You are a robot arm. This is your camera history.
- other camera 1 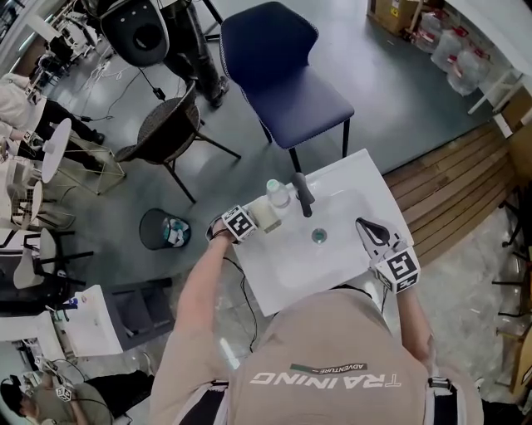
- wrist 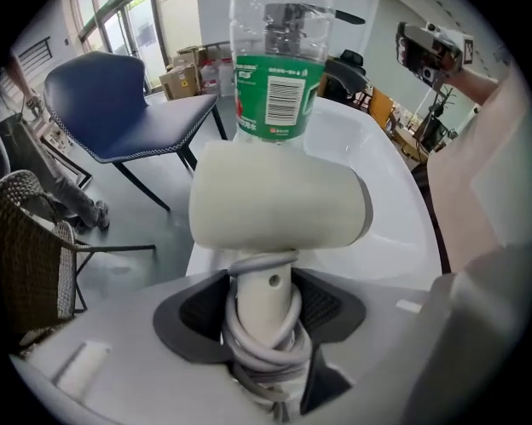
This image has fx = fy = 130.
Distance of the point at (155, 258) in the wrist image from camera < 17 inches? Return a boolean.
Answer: false
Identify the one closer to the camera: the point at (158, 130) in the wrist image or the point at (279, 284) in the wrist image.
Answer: point at (279, 284) in the wrist image
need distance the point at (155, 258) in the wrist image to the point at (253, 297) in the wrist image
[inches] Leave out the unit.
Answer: 46
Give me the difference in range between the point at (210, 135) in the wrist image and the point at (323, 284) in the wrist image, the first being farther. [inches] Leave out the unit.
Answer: 46
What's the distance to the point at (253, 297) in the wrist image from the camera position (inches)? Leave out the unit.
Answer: 3
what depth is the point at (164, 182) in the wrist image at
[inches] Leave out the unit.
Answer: 41
